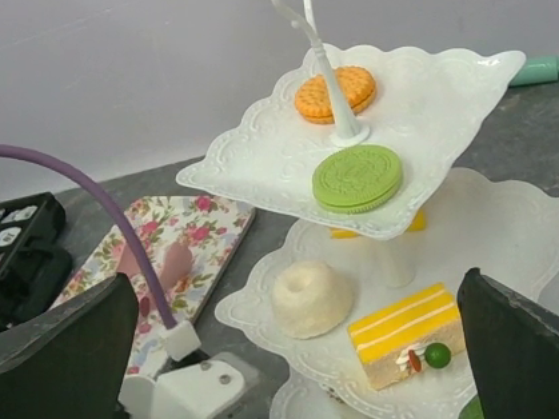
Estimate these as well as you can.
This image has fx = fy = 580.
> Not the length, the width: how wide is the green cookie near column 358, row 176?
4.5 centimetres.
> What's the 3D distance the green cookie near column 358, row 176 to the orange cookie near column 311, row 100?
8.0 centimetres.
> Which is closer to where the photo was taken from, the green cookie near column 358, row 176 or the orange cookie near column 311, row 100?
The green cookie.
